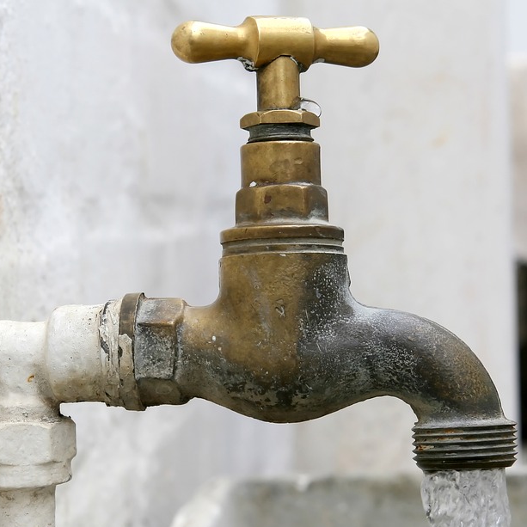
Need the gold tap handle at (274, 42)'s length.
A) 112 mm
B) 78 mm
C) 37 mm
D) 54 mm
D) 54 mm
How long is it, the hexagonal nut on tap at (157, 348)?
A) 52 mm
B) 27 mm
B) 27 mm
